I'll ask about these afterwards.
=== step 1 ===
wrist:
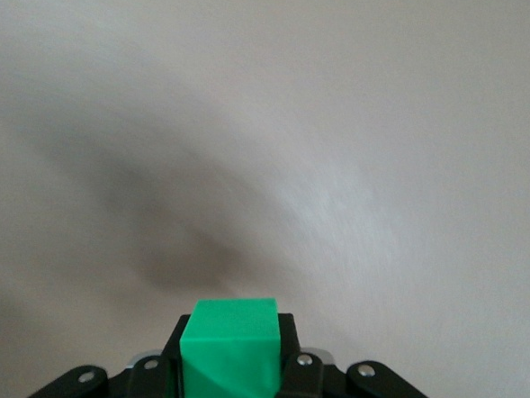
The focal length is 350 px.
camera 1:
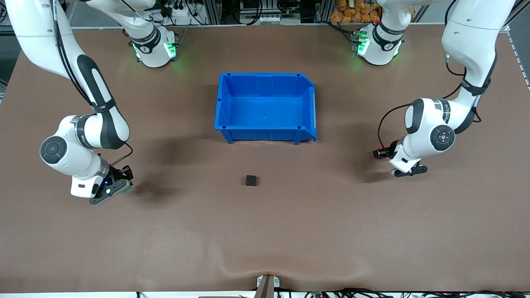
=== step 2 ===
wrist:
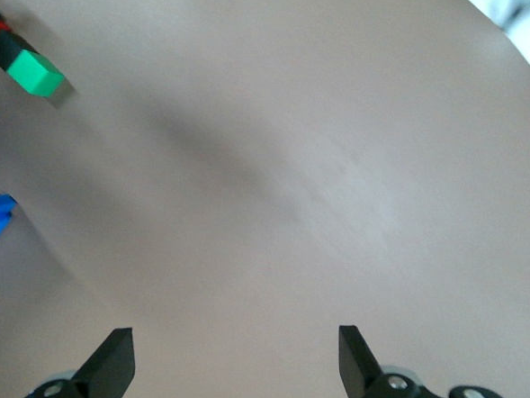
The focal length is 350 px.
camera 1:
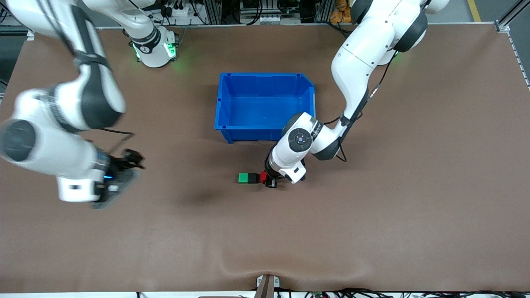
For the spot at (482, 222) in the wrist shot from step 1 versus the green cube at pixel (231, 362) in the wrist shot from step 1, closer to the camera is the green cube at pixel (231, 362) in the wrist shot from step 1.
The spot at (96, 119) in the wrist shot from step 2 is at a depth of 43.8 cm.
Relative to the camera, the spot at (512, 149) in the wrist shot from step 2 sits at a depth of 41.3 cm.
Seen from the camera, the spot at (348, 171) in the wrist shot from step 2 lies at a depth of 42.9 cm.
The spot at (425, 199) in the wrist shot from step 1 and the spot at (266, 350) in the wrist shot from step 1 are 15.1 cm apart.
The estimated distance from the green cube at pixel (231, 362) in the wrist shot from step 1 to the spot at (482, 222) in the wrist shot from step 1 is 18.6 cm.
